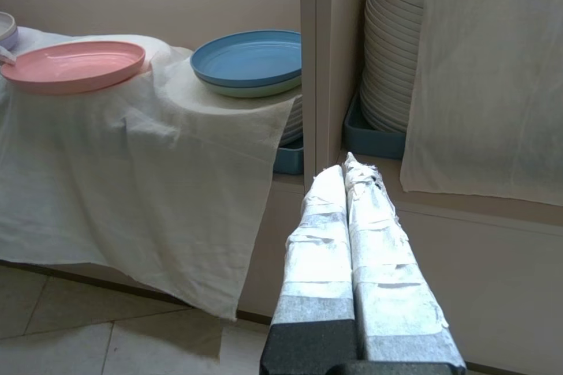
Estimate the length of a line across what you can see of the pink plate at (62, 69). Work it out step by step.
Physical size ≈ 19.6 cm
Edges: (3, 76), (144, 60)
Size in pixels = √((144 − 3)² + (76 − 60)²) = 142 px
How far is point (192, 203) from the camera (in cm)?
53.3
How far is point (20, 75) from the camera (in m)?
0.545
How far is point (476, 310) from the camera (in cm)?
55.8
